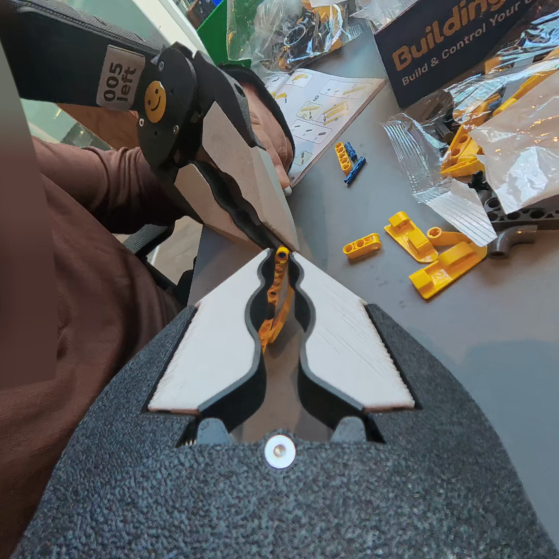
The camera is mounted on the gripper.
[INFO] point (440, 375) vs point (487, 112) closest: point (440, 375)
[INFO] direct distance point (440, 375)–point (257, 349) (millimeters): 50
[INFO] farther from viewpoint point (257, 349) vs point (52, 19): point (52, 19)
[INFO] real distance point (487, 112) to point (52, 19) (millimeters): 207
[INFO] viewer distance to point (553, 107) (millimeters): 109
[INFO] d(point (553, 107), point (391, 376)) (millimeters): 133
